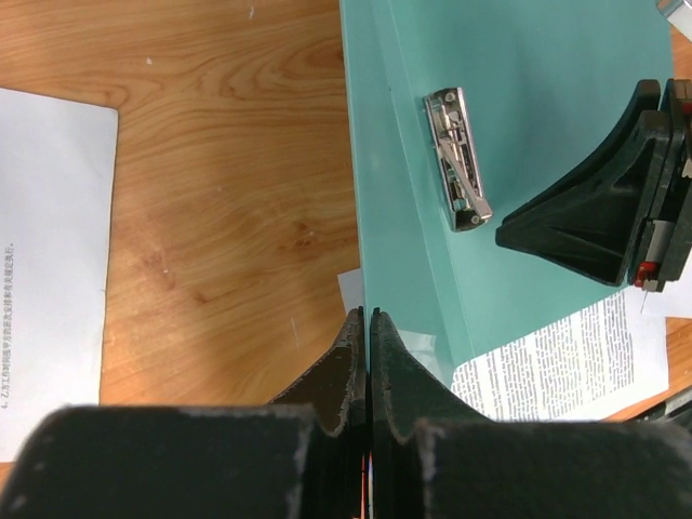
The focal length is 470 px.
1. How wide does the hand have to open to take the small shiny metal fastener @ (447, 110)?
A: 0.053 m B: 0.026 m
B
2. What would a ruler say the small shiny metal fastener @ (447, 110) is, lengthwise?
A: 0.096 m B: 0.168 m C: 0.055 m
A
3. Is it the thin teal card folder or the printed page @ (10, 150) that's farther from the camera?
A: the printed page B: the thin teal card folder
B
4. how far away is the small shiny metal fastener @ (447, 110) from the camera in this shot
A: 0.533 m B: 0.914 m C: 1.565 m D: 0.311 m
D
